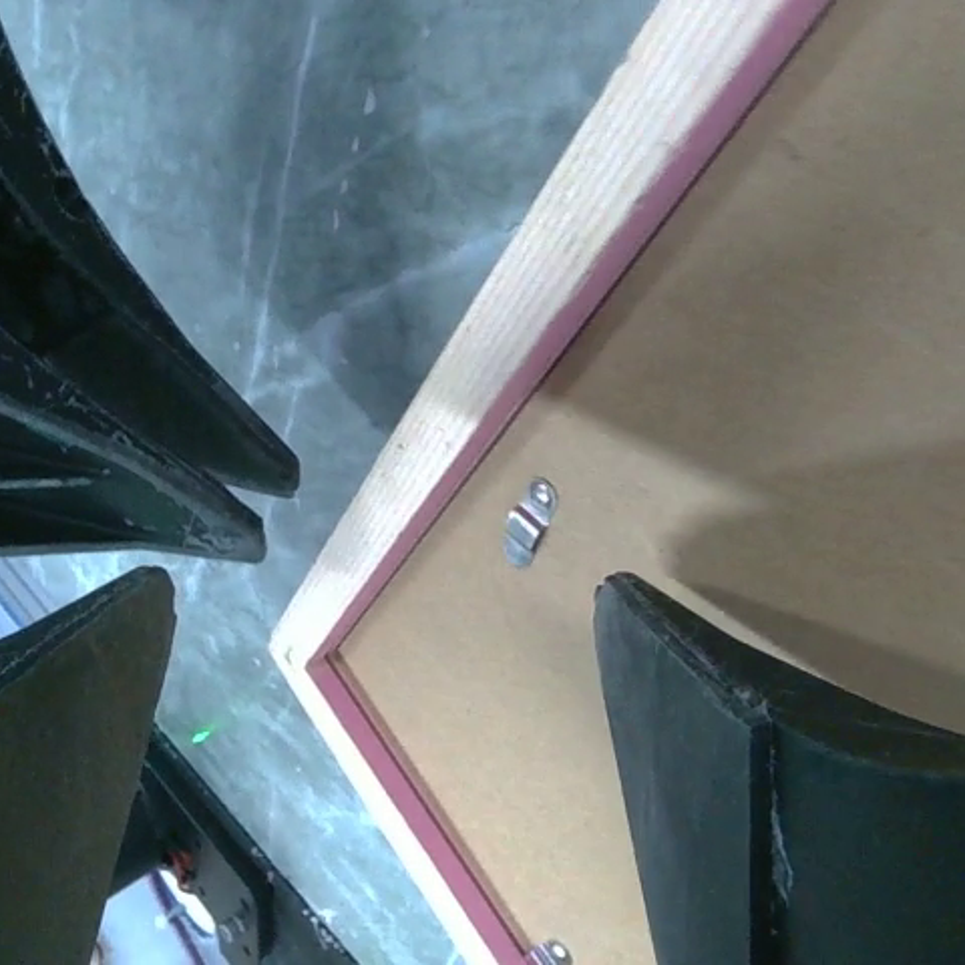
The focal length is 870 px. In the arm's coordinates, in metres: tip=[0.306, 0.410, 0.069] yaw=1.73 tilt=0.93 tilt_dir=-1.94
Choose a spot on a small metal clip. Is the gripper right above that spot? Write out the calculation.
Small metal clip: at (529, 517)
Going straight down, the gripper lands at: (549, 511)
Error right in the picture ≈ -0.005 m
Error up in the picture ≈ -0.003 m
Picture right, in the arm's axes = (cos(yaw), sin(yaw)) = (cos(1.73), sin(1.73)) = (-0.159, 0.987)
Picture up, in the arm's axes = (-sin(yaw), cos(yaw)) = (-0.987, -0.159)
Move = error right × picture right + error up × picture up = -0.005 × (-0.159, 0.987) + (-0.003) × (-0.987, -0.159) = (0.004, -0.004) m
Goal = tip + move = (0.306, 0.410) + (0.004, -0.004) = (0.310, 0.406) m
Length of the move = √(0.004² + (-0.004)²) = 0.006 m
Lined up (within 0.02 m)? 0.006 < 0.02, so yes
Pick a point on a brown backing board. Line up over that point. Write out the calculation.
Brown backing board: at (883, 423)
Going straight down, the gripper lands at: (549, 511)
Error right in the picture ≈ 0.056 m
Error up in the picture ≈ 0.036 m
Picture right, in the arm's axes = (cos(yaw), sin(yaw)) = (cos(1.73), sin(1.73)) = (-0.159, 0.987)
Picture up, in the arm's axes = (-sin(yaw), cos(yaw)) = (-0.987, -0.159)
Move = error right × picture right + error up × picture up = 0.056 × (-0.159, 0.987) + 0.036 × (-0.987, -0.159) = (-0.044, 0.050) m
Goal = tip + move = (0.306, 0.410) + (-0.044, 0.050) = (0.262, 0.460) m
Length of the move = √((-0.044)² + 0.050²) = 0.067 m
Lined up before the move (within 0.02 m)? 0.067 ≥ 0.02, so no
